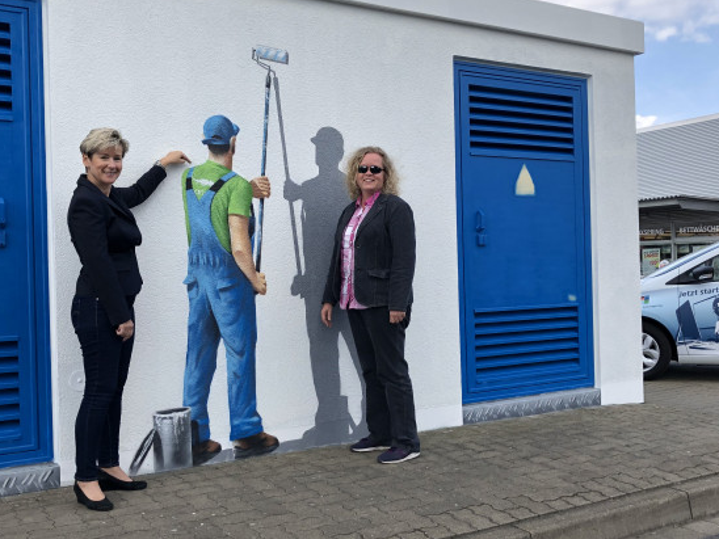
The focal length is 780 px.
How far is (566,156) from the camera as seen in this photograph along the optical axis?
22.5 ft

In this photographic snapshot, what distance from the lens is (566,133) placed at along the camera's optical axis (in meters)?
6.88

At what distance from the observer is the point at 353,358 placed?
5673 millimetres

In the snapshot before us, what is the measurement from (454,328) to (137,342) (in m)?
2.49

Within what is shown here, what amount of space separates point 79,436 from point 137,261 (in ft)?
3.42

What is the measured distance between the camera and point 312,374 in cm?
548

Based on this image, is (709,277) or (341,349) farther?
(709,277)

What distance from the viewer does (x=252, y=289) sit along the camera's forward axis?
5.19 meters

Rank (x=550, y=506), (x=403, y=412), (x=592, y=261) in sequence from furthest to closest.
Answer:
1. (x=592, y=261)
2. (x=403, y=412)
3. (x=550, y=506)

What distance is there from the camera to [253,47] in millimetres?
5217

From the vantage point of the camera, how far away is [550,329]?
22.0ft

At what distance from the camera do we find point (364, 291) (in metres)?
5.10

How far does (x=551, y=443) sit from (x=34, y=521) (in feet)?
11.1

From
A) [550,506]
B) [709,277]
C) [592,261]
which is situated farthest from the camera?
[709,277]

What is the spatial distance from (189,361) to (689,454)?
3.38m

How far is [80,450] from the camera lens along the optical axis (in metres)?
4.13

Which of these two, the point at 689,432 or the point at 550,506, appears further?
the point at 689,432

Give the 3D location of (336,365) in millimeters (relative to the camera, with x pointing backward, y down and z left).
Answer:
(-5584, 688, 166)

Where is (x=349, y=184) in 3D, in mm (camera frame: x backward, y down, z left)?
(-5398, -592, 69)

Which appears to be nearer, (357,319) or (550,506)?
(550,506)

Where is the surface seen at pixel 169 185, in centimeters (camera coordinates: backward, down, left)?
(-492, -53, 121)

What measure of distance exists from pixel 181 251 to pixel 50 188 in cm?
88

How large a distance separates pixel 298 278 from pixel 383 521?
2034 millimetres
